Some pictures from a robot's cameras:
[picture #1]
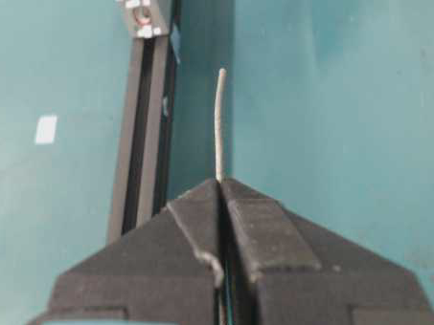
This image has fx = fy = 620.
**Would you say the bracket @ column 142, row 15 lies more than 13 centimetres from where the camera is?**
yes

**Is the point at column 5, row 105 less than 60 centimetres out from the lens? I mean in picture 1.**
yes

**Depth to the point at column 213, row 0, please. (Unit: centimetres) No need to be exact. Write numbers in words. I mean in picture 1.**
thirty-eight centimetres

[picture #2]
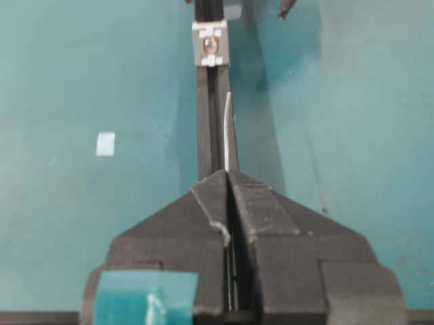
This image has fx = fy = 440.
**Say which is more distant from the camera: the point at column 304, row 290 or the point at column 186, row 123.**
the point at column 186, row 123

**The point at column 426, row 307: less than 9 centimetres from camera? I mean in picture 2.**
no

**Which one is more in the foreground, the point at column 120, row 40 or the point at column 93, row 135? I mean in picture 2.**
the point at column 93, row 135

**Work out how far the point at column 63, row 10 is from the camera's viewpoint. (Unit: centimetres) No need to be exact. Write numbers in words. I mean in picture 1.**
forty centimetres

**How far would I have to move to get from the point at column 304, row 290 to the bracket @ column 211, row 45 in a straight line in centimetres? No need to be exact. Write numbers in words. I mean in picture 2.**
twenty centimetres

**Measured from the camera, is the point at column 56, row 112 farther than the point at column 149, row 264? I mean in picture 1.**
yes

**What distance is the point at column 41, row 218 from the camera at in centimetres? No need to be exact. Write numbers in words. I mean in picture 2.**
twenty-four centimetres

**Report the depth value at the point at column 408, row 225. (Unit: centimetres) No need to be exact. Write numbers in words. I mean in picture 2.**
twenty-three centimetres

